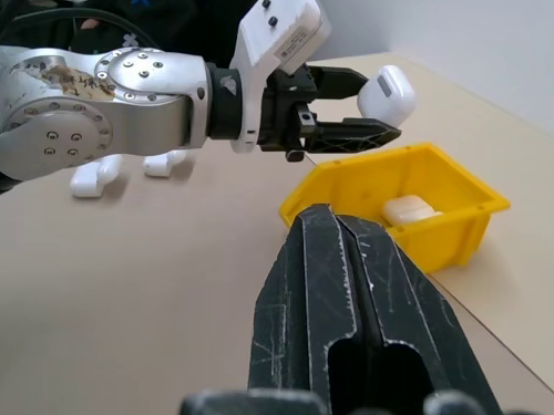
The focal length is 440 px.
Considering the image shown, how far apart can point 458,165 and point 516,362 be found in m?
0.184

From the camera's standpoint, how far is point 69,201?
468mm

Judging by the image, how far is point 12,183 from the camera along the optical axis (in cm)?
27.0

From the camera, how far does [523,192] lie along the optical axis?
19.86 inches

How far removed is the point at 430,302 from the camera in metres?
0.065

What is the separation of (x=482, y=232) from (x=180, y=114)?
0.274 m

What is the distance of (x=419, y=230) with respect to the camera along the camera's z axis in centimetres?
33.6

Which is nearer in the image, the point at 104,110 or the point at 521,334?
the point at 104,110

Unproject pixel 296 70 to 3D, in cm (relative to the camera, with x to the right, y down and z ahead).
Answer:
(1.3, -9.2, 29.1)

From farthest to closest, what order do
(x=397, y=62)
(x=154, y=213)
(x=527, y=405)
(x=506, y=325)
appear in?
(x=397, y=62), (x=154, y=213), (x=506, y=325), (x=527, y=405)

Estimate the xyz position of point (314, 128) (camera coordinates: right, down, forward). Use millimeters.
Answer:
(25, -52, 290)

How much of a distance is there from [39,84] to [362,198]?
0.300 metres

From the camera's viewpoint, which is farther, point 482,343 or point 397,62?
point 397,62

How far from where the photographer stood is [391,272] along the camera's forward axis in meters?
0.069

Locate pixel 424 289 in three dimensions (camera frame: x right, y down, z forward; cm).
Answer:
(2.3, 1.3, 6.7)

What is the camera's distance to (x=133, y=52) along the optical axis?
26.9 centimetres

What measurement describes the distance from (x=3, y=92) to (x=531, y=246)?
452mm

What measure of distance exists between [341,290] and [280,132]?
0.805 ft

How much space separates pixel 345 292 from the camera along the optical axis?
0.211 ft

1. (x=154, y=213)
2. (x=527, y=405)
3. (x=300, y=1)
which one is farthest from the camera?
(x=154, y=213)

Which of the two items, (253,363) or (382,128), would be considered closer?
(253,363)

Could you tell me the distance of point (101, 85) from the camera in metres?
0.249

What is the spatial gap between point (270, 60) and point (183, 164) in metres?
0.297
